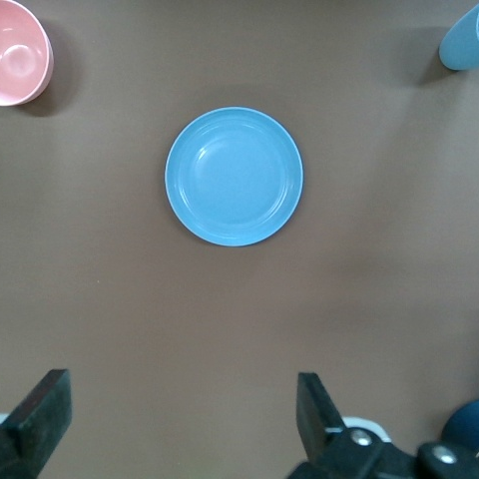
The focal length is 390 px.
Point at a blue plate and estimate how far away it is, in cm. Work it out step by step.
Location: (234, 177)
Endpoints: (185, 127), (282, 225)
Span in the image = sqrt((282 - 185)^2 + (225 - 127)^2) = 138 px
Actual span ≈ 20.1 cm
Distance from the camera = focal length * actual span / span in the image = 390 * 20.1 / 138 = 56.8 cm
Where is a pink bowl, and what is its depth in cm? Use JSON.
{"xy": [1, 54], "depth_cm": 55.1}
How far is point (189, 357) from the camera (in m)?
0.635
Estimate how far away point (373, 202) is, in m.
0.579
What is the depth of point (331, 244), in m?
0.593
